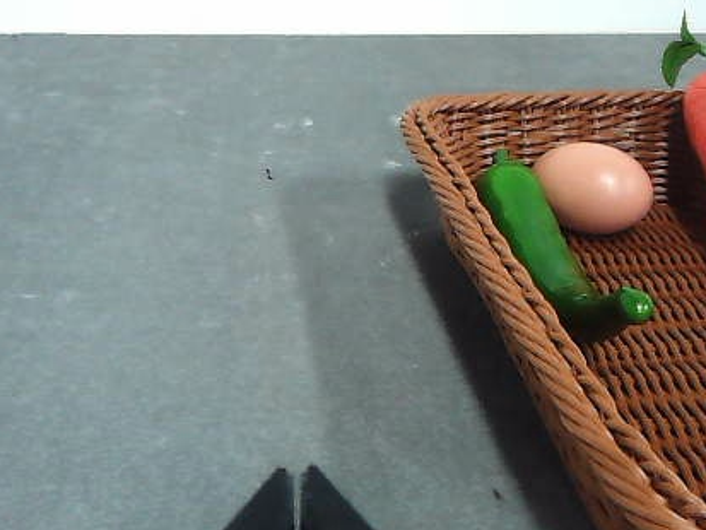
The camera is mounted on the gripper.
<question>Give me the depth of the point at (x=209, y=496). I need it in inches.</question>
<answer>10.1 inches</answer>
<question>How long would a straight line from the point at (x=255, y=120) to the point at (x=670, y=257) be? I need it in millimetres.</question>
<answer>284 millimetres</answer>
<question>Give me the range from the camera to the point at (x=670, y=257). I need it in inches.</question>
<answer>15.2 inches</answer>
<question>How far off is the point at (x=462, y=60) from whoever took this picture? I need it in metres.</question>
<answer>0.670 metres</answer>
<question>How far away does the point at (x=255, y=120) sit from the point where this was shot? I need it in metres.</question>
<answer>0.538 metres</answer>
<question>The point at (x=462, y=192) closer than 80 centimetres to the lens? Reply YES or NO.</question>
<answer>YES</answer>
